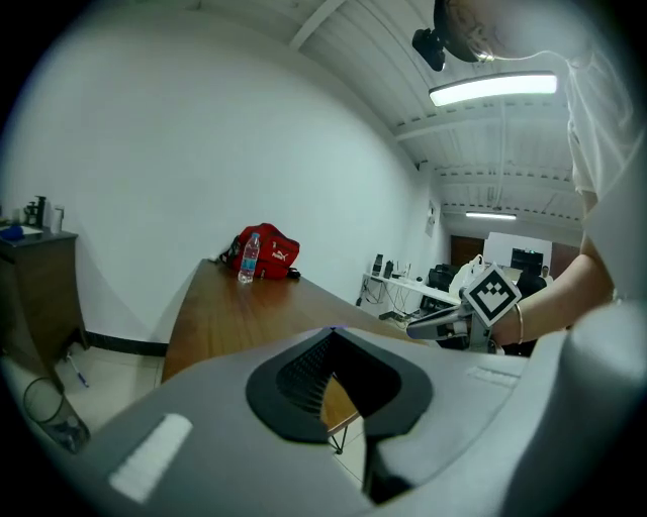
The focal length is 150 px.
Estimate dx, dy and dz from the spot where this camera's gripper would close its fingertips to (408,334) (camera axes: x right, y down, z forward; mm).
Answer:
(144, 89, 134)

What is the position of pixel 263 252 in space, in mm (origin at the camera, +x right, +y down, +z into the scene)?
(-326, -25, 757)

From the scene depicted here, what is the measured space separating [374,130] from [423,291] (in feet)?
5.974

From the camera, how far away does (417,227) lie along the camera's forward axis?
2246mm

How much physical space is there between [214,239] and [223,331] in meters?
0.714

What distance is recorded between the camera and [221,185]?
734 millimetres

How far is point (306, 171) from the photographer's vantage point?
3.420 feet

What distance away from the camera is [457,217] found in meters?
3.631

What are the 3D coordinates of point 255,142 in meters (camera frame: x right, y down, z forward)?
(-0.449, -0.729, 0.781)

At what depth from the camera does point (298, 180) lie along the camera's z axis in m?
1.020

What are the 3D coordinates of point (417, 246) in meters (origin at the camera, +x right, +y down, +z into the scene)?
(1.449, -0.173, 2.230)

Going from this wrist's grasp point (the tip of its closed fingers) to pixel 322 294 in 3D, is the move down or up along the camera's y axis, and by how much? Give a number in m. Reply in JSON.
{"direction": "down", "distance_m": 0.122}

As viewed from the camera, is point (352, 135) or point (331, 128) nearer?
point (331, 128)

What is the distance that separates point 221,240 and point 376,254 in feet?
5.144

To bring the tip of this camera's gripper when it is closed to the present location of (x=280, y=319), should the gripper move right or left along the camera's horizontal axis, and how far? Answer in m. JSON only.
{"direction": "left", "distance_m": 0.132}

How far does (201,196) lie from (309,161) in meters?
0.778

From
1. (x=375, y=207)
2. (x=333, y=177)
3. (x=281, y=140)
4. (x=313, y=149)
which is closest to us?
(x=281, y=140)

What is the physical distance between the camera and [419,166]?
7.466 feet

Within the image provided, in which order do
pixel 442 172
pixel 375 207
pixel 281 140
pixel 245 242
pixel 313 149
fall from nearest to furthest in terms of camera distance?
1. pixel 245 242
2. pixel 281 140
3. pixel 313 149
4. pixel 375 207
5. pixel 442 172

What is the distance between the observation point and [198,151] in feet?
1.982

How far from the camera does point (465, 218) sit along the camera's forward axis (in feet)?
11.395

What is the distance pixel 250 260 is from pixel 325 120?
1.284 meters

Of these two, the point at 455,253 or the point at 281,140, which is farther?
the point at 455,253

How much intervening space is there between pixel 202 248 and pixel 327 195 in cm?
96.5

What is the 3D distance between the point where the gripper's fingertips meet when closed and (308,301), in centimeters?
49.0

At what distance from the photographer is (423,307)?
2.864 metres

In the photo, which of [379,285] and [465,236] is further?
[465,236]
